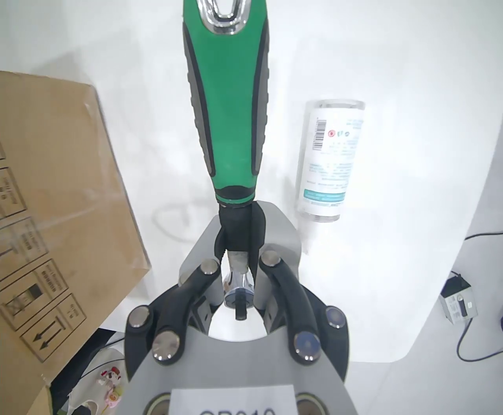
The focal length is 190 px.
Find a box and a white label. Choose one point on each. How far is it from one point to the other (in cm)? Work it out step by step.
Box: pixel (59, 196), depth ≈ 16.4 cm
White label: pixel (330, 161), depth ≈ 14.5 cm
Difference in the image plane ≈ 23.2 cm
Depth difference = 16.4 - 14.5 = 1.9 cm
Straight-line distance = √(difference in the image plane² + depth difference²) = √(23.2² + 1.9²) = 23.3 cm
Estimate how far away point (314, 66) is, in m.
0.147
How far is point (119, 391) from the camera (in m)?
1.114
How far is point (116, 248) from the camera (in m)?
0.228
